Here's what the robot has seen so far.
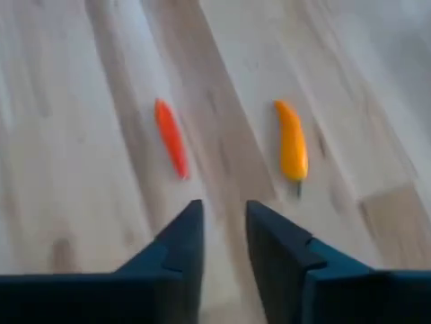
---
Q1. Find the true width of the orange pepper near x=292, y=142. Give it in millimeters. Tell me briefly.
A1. 17 mm or so.

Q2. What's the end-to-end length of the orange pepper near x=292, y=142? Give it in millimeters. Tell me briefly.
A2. close to 63 mm

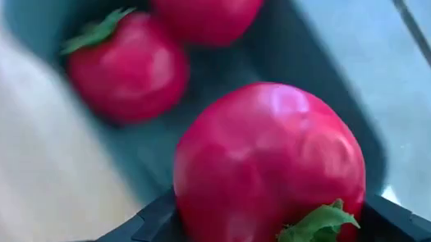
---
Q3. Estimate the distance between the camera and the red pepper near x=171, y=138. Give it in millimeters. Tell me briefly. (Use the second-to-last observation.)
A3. The red pepper near x=171, y=138 sits about 199 mm away.

